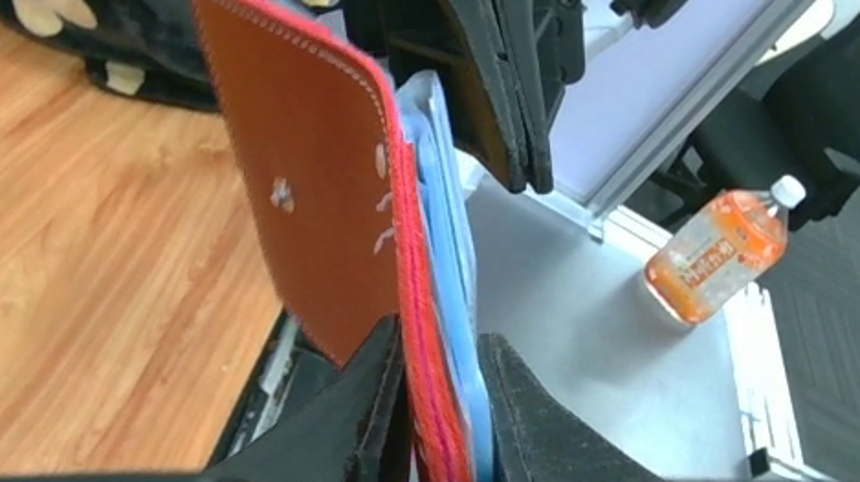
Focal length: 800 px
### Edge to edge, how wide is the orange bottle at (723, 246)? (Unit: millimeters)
The orange bottle at (723, 246): about 96 millimeters.

